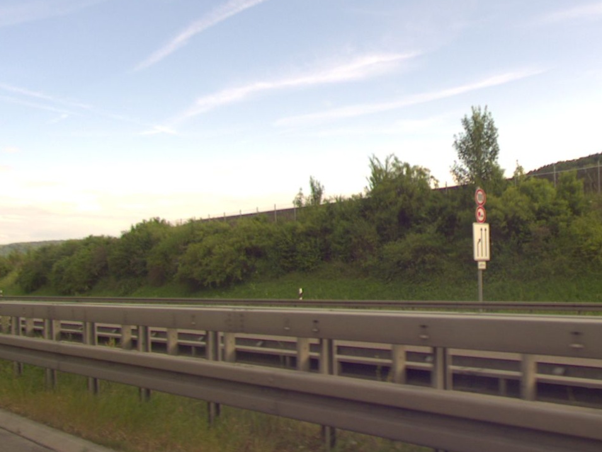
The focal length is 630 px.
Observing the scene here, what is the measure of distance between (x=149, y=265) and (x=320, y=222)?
18.2 metres

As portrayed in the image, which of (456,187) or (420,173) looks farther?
(420,173)

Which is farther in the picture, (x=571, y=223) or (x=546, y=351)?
(x=571, y=223)

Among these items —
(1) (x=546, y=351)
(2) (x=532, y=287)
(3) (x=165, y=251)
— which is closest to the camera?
(1) (x=546, y=351)

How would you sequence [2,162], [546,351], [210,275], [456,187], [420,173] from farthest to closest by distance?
[210,275], [420,173], [456,187], [2,162], [546,351]

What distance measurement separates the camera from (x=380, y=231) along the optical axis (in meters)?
39.0

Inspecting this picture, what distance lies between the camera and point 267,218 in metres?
49.9

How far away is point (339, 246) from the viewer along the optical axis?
38.8 metres

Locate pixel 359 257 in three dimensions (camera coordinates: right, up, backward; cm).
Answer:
(346, -180, -3700)

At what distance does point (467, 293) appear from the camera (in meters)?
30.2

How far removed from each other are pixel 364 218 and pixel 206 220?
76.9 feet

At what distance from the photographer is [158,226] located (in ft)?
213

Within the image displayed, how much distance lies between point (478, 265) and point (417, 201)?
12.5 m

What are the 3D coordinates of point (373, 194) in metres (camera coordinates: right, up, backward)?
(4.69, 1.95, -40.05)

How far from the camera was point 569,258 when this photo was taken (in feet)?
90.1

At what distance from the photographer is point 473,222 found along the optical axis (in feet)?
103

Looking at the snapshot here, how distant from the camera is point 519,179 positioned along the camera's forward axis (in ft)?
109

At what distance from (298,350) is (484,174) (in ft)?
101

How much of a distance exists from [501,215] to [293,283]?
51.1 feet

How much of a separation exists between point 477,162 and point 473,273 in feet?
26.8

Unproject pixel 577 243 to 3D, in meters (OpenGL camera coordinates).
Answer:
(12.76, -0.67, -27.51)

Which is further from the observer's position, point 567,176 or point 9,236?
point 567,176

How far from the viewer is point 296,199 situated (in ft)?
163
